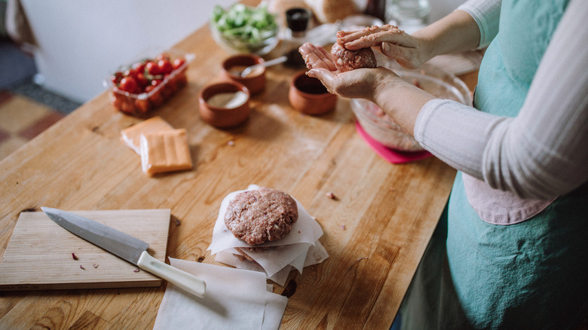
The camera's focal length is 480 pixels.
the kitchen knife at (x=125, y=249) maximum length (inches) = 10.9
the ground meat ball at (x=261, y=215) breadth (inches) = 4.4
object width the plastic punnet of tomatoes at (x=148, y=81) (inches) = 4.1
